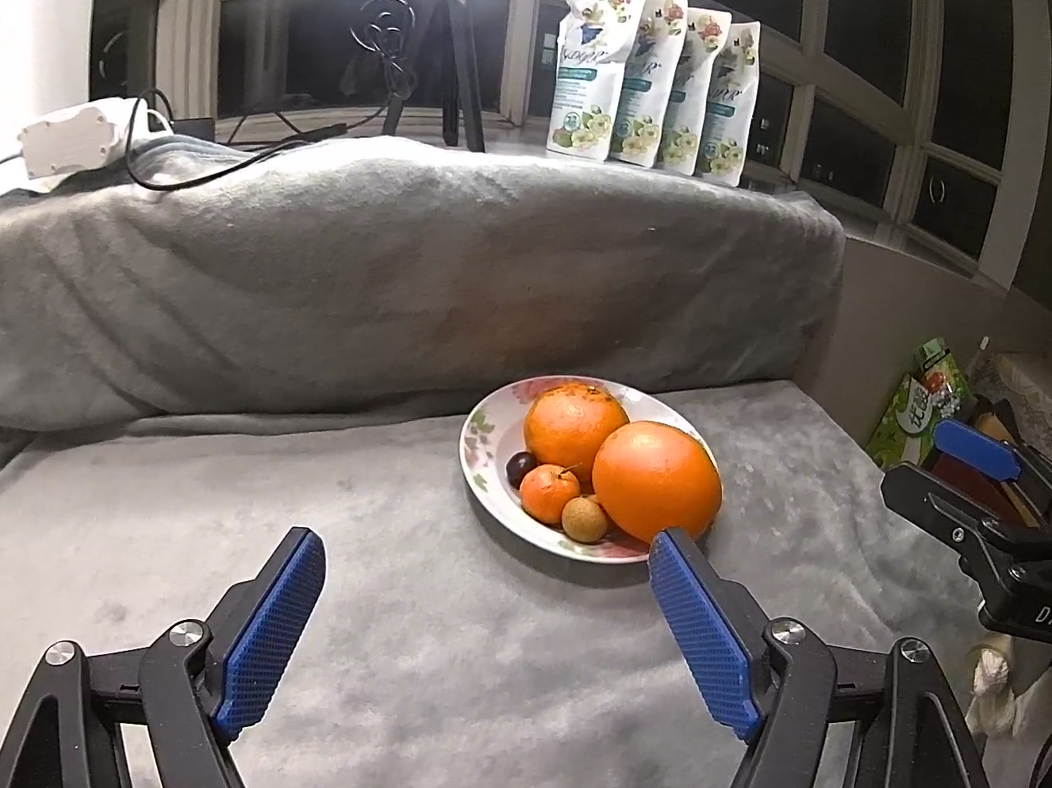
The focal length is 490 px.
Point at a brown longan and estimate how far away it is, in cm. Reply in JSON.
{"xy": [585, 519], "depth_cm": 26.5}
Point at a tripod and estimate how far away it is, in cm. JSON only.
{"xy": [449, 66], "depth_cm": 35.3}
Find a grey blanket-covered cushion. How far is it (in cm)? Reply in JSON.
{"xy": [378, 270], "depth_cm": 30.1}
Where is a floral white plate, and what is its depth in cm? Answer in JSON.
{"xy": [488, 489], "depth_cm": 29.3}
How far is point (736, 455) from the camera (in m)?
0.373
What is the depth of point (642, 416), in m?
0.371
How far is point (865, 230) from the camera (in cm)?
138.4
